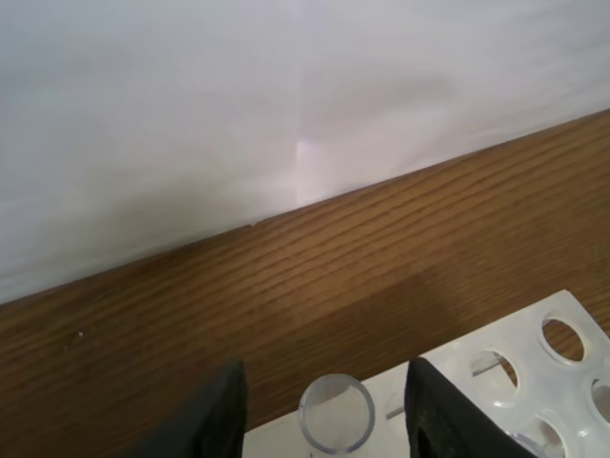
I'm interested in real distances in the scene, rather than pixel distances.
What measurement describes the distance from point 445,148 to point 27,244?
279 millimetres

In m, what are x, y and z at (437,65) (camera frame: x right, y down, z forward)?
(0.080, -0.098, 0.244)

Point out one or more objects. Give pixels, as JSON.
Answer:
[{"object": "clear plastic test tube", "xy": [334, 414]}]

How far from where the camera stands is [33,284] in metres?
0.253

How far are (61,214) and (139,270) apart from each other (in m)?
0.058

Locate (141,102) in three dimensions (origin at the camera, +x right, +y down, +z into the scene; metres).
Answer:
(-0.075, -0.058, 0.192)

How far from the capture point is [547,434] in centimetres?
12.6

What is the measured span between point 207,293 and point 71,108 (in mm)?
123

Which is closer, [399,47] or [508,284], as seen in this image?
[399,47]

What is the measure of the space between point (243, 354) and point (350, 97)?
15.7 centimetres

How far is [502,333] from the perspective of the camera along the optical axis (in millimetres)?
138

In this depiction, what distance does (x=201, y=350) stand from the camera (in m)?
0.232

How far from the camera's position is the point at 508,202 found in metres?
0.296

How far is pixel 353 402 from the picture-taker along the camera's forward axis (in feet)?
0.425

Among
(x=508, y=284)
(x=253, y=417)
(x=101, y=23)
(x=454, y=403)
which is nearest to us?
(x=454, y=403)

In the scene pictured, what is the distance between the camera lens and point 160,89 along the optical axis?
0.191m

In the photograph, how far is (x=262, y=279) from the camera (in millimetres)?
258

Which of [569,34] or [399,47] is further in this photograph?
[569,34]
